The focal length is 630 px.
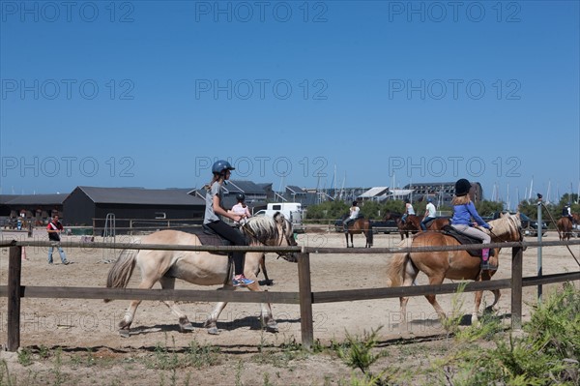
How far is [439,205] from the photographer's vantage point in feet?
190

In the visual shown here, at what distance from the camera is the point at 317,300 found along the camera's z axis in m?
6.76

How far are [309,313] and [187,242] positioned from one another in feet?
7.52

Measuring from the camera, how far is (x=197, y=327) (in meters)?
8.52

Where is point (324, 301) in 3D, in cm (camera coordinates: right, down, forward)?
(37, 117, 680)

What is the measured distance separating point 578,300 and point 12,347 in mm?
5993

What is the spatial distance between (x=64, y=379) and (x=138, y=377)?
65 centimetres

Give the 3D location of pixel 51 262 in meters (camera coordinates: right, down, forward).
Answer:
(-6.98, 2.04, 18.45)

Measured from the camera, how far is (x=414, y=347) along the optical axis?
692 centimetres

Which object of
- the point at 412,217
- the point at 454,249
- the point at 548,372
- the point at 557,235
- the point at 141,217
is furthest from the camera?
the point at 141,217

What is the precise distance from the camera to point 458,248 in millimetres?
7602

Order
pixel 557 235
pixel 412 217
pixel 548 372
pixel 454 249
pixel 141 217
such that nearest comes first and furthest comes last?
pixel 548 372
pixel 454 249
pixel 412 217
pixel 557 235
pixel 141 217

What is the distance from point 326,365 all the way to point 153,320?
11.8ft

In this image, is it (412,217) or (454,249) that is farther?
(412,217)

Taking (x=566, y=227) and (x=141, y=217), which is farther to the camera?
(x=141, y=217)

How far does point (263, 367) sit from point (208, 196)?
2878mm

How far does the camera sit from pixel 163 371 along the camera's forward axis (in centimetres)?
592

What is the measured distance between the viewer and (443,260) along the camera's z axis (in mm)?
8875

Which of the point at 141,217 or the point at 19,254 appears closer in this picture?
the point at 19,254

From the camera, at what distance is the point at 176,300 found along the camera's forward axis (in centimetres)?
694

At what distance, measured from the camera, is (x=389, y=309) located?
1002 centimetres

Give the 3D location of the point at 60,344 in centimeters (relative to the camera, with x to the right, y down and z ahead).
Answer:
(-260, 172, 715)

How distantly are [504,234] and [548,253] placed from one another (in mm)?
12735
